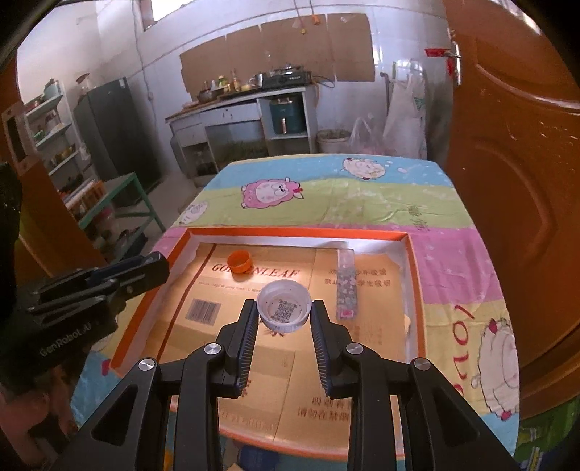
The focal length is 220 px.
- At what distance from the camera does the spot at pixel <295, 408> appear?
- 153 millimeters
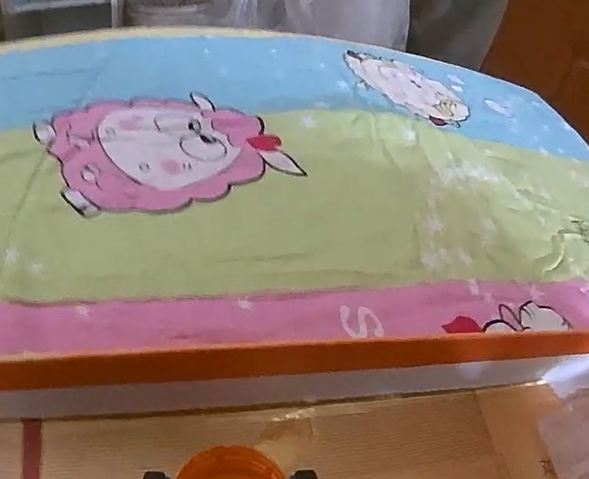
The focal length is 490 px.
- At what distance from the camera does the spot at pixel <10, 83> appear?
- 271 millimeters
